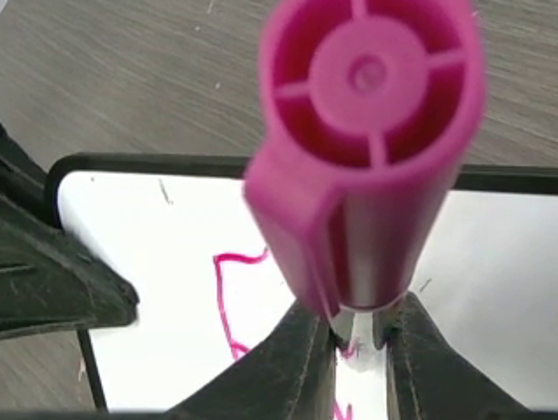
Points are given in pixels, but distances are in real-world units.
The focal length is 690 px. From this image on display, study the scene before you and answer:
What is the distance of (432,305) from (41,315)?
14.4 centimetres

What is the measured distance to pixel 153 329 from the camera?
0.836 ft

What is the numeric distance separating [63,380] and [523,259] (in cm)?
34.5

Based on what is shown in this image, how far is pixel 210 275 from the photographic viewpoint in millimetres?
229

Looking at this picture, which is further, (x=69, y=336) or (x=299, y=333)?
(x=69, y=336)

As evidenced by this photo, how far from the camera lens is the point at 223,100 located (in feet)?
1.435

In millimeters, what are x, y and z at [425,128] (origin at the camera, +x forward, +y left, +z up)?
(61, -13, 7)

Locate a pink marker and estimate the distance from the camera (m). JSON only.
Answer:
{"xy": [368, 137], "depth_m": 0.060}

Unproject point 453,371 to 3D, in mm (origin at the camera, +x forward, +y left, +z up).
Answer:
(93, -24, -23)

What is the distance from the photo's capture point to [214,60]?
45.5cm

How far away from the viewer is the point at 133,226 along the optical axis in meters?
0.242

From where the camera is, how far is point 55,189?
254 millimetres

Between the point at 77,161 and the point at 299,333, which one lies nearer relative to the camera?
the point at 299,333

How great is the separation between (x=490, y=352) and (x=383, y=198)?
0.122 metres

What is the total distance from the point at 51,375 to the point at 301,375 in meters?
0.381

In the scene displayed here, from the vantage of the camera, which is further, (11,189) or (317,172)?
(11,189)

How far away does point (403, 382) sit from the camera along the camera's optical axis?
91 millimetres

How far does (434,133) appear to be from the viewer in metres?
0.061
